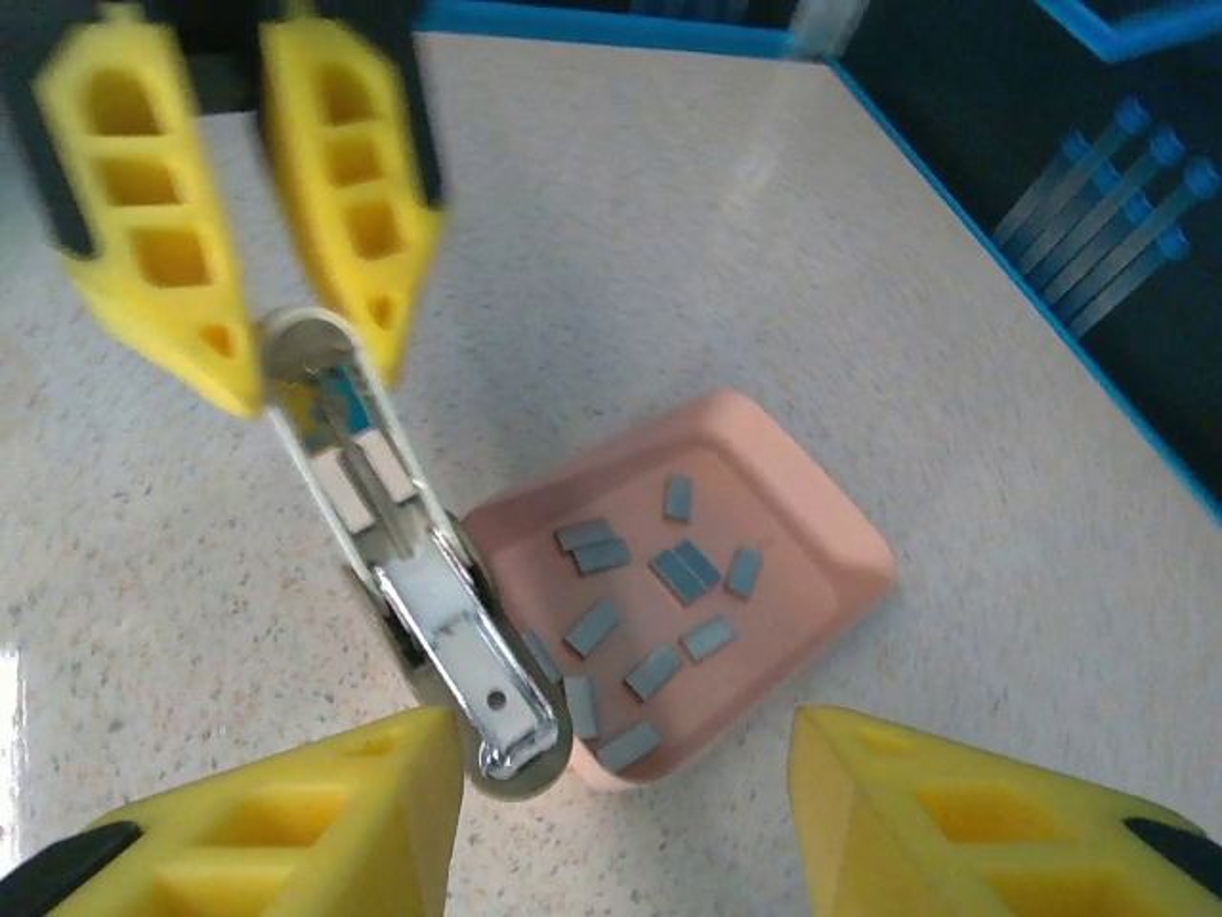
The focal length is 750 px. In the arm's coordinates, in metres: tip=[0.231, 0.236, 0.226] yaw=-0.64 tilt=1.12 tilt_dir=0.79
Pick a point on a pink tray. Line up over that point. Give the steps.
Pink tray: pixel (766, 497)
Spot straight below the gripper: below the image
Error right in the image ≈ 0.139 m
Error up in the image ≈ 0.198 m
Image right, in the arm's axes = (cos(yaw), sin(yaw)) = (cos(-0.64), sin(-0.64)) = (0.802, -0.597)
Image up, in the arm's axes = (-sin(yaw), cos(yaw)) = (0.597, 0.802)
Move = error right * image right + error up * image up = 0.139 * (0.802, -0.597) + 0.198 * (0.597, 0.802) = (0.230, 0.076) m
New position = tip + move = (0.231, 0.236) + (0.230, 0.076) = (0.461, 0.312) m
Length of the move = sqrt(0.230^2 + 0.076^2) = 0.242 m
Lined up already (within 0.02 m)? 0.242 >= 0.02, so no
